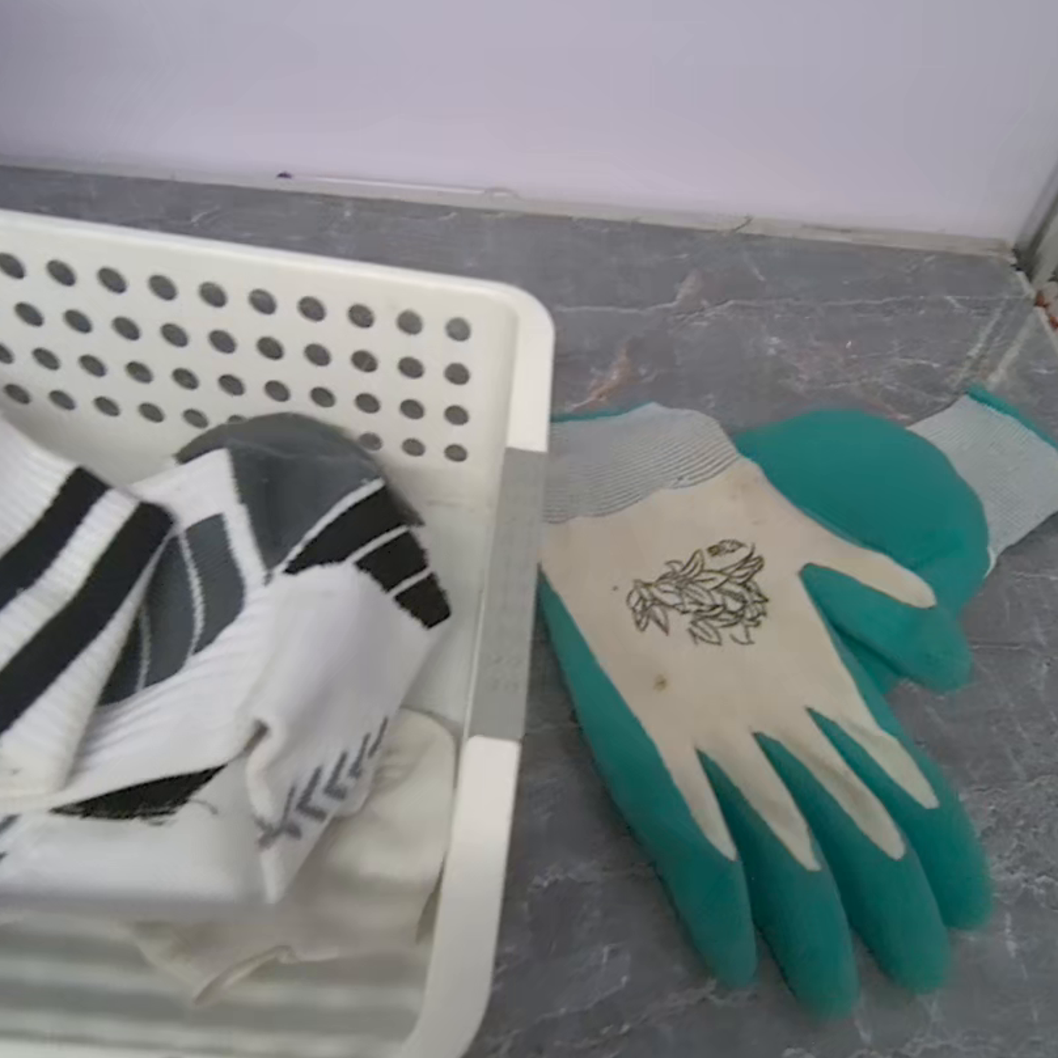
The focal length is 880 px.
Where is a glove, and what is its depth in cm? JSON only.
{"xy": [799, 824], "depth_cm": 23.8}
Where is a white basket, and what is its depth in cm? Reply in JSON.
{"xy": [110, 333], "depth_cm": 27.7}
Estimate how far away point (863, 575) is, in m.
0.28
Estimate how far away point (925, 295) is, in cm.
43.7
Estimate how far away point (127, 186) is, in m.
0.41
